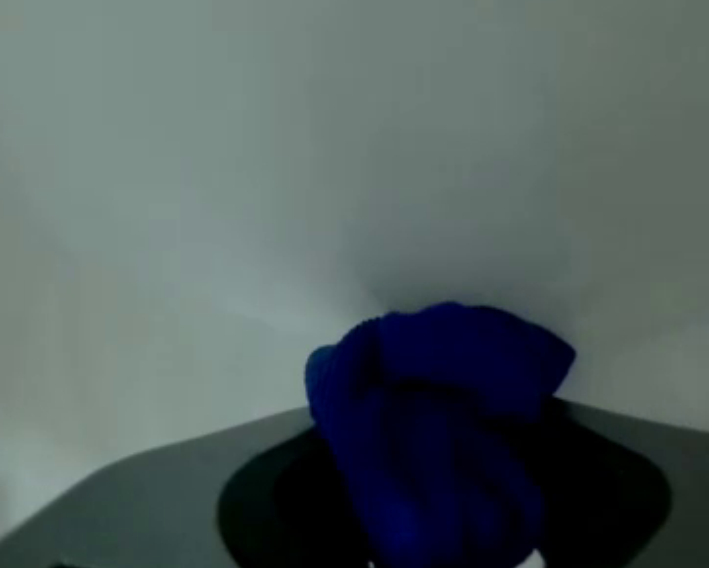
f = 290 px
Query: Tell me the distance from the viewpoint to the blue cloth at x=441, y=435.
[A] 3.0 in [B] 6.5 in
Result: A
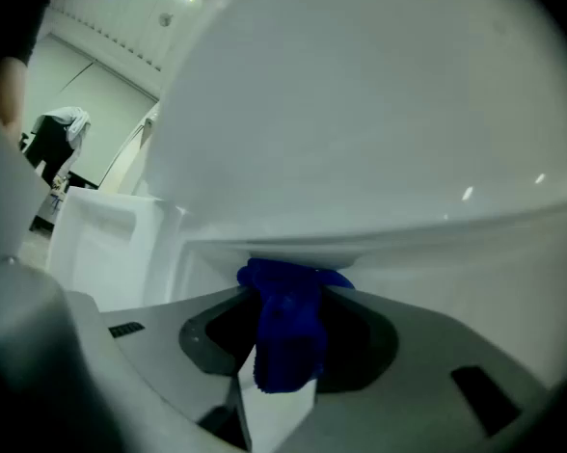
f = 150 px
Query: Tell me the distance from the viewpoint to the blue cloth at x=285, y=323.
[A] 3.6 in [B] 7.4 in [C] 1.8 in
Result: A
